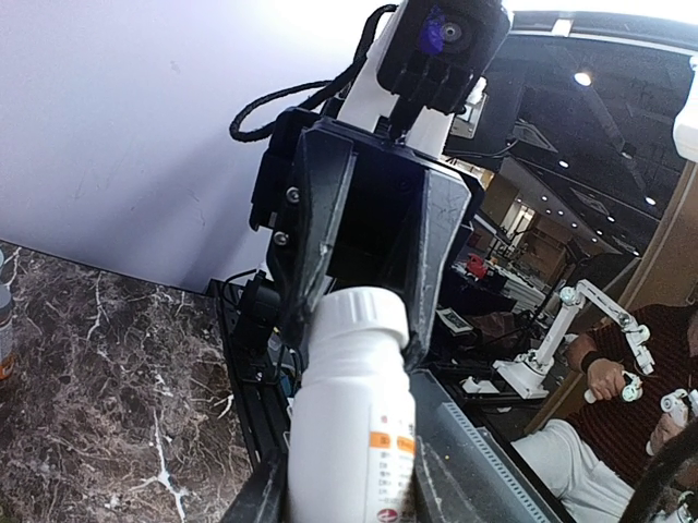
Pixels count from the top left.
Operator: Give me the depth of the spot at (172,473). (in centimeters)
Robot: 34.2cm from the camera.
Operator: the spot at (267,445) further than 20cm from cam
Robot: Yes.
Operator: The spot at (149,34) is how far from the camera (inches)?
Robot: Looks like 20.3in.
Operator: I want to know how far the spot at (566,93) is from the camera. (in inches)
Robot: Close to 134.7in.
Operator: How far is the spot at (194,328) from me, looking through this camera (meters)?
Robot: 0.605m or so.
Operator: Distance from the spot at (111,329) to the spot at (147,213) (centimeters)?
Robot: I'd say 26.6cm.
